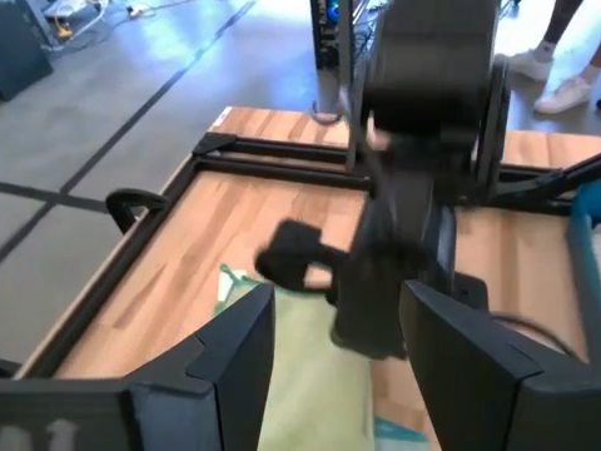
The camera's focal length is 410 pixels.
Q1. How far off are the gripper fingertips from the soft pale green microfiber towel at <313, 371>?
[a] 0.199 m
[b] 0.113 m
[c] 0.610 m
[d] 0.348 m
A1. d

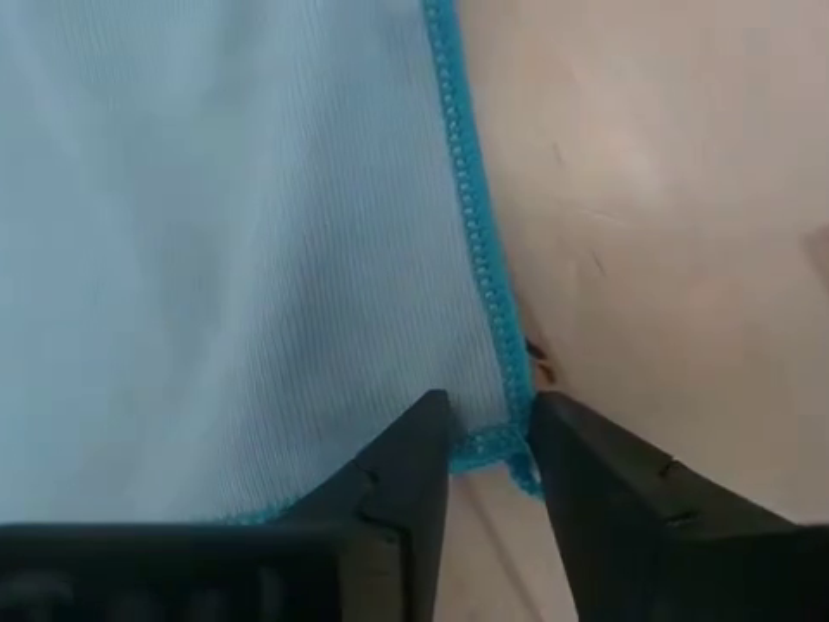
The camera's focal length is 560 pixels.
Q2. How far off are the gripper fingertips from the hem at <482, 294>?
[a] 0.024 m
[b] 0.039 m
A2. a

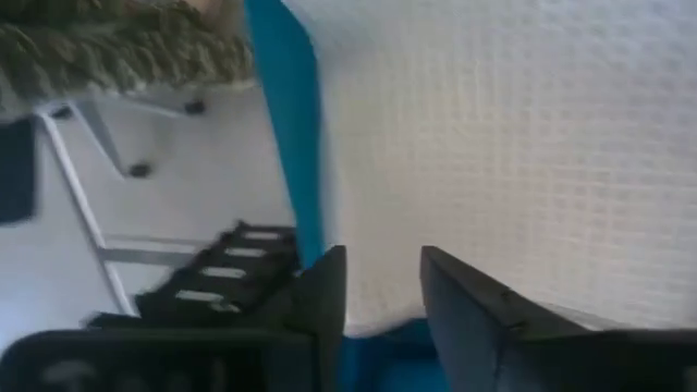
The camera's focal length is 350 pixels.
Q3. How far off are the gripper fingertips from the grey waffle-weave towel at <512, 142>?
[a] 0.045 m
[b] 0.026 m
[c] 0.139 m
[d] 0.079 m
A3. d

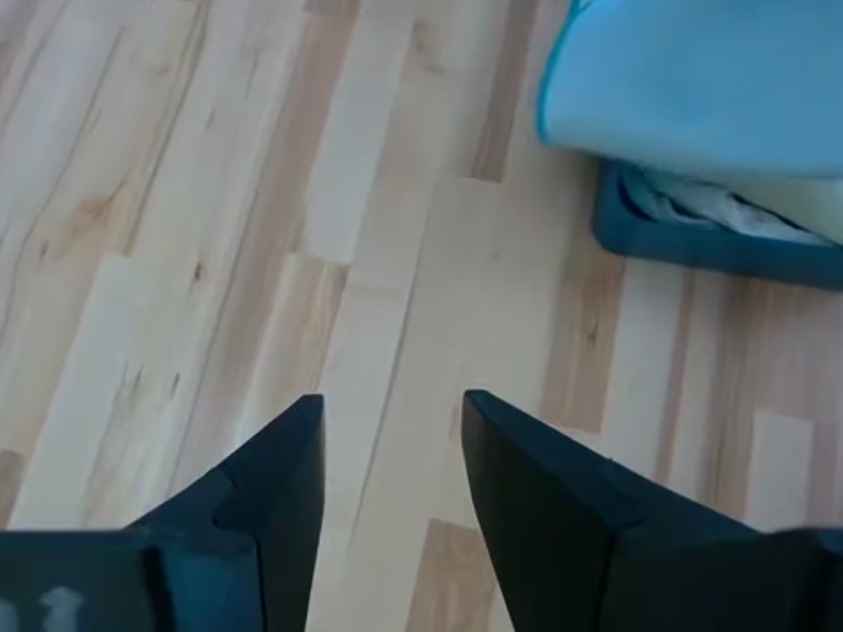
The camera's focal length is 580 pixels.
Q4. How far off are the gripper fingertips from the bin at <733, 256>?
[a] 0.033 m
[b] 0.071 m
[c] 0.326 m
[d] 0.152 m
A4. c

